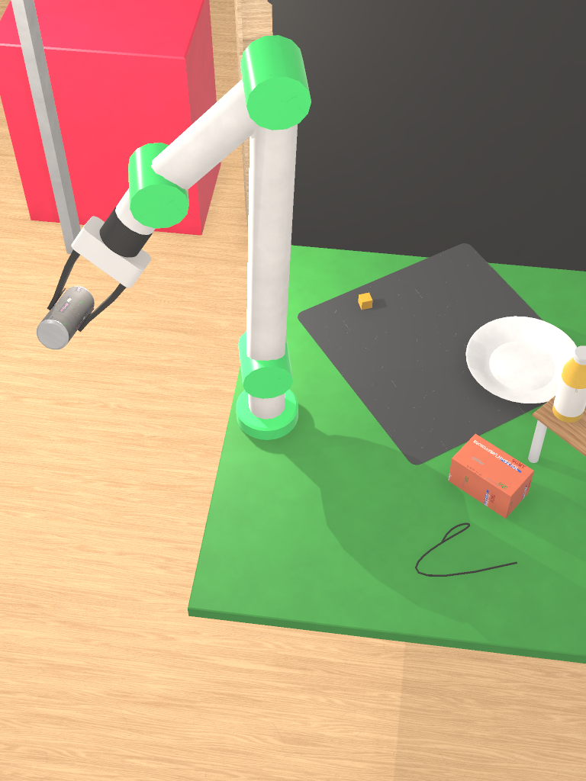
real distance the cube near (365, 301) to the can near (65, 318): 0.68 m
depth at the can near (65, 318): 1.82 m
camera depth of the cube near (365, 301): 2.29 m
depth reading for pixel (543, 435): 2.01 m
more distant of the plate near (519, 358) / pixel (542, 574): the plate near (519, 358)
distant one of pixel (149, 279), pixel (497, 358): pixel (149, 279)
